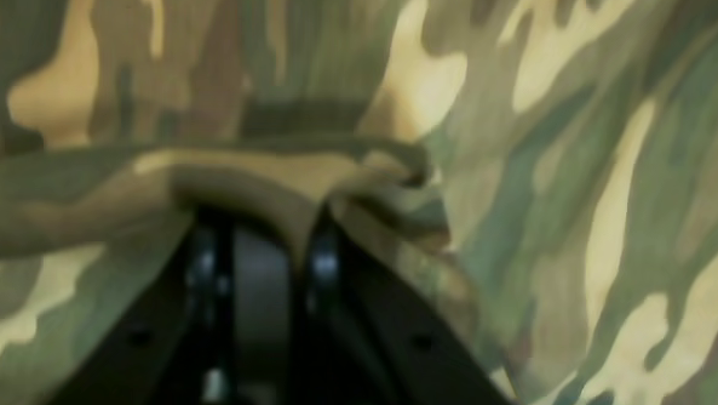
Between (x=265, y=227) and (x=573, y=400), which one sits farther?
(x=573, y=400)

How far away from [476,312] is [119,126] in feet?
0.292

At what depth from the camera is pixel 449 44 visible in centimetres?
14.3

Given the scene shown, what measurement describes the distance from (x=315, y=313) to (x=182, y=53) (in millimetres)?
70

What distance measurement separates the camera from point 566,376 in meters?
0.163

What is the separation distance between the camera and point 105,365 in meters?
0.074

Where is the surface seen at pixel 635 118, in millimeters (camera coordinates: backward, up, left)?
(-155, 17, -59)

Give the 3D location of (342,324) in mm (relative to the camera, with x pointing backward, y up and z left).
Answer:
(-90, -17, 2)

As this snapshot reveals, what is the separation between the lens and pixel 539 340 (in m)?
0.160

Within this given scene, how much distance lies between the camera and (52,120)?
0.455 feet

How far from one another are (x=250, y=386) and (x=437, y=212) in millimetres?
68

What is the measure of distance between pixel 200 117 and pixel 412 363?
0.264ft

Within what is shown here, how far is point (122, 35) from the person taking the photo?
0.137 metres

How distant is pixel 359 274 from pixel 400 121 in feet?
0.178

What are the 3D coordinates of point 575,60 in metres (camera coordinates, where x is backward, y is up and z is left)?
(-0.148, 0.028, -0.044)

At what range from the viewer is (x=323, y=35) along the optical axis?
0.454 feet

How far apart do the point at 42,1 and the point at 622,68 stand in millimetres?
121

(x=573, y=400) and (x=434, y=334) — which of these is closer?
(x=434, y=334)

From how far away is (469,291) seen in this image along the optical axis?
15.3 cm

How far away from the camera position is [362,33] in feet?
0.458
